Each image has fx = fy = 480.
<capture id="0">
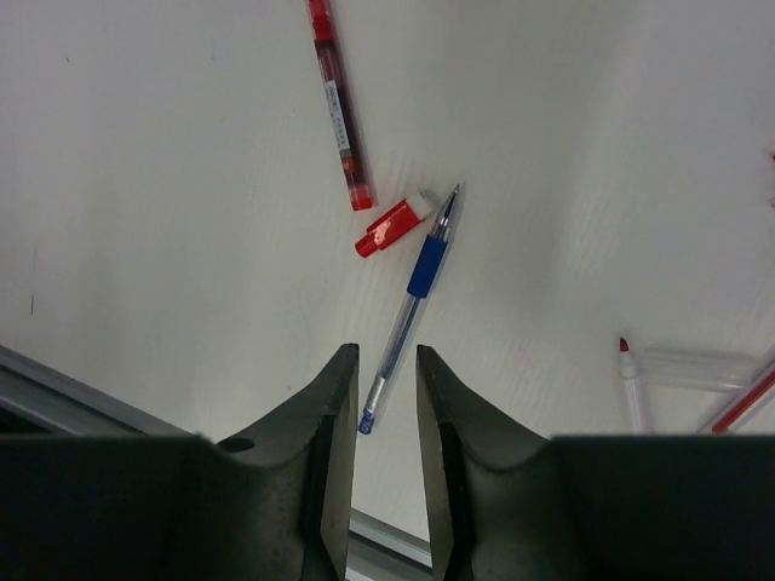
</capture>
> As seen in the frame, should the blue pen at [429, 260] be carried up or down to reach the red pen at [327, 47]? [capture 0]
up
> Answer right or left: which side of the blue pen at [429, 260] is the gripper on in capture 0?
left
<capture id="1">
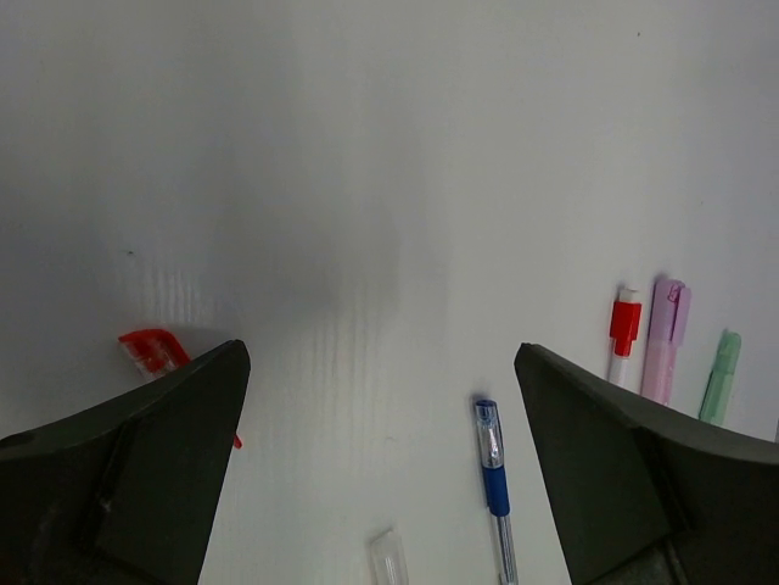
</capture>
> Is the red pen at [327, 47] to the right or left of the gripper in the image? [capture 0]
left
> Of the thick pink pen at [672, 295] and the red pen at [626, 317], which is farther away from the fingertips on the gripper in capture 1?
thick pink pen
